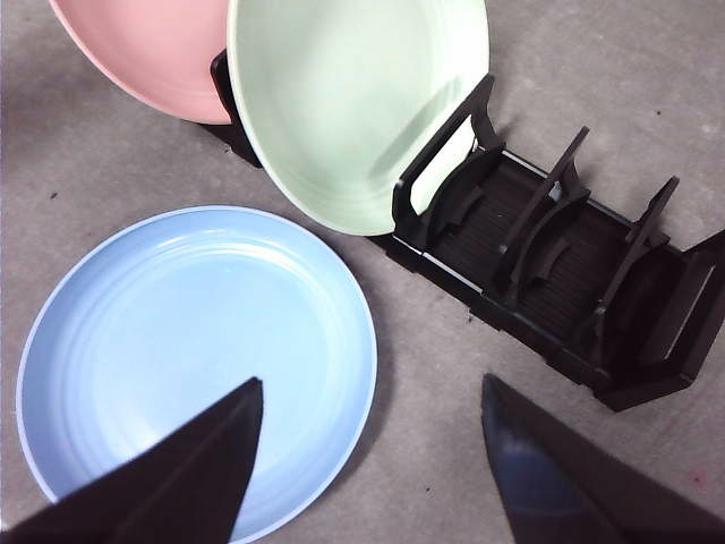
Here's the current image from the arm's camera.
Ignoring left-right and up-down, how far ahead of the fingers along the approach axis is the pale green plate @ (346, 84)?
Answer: 22.9 centimeters
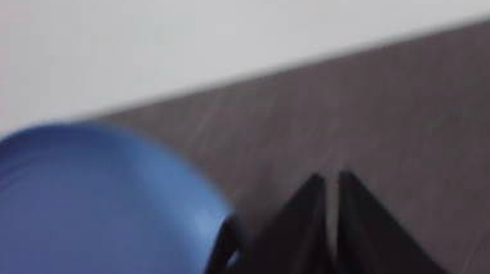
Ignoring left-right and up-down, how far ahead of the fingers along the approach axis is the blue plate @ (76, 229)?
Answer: 18.6 centimeters
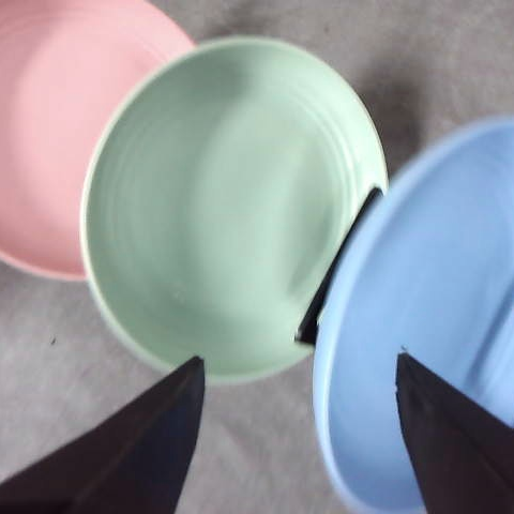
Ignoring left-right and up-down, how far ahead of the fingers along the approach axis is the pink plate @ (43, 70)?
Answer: 25.5 centimeters
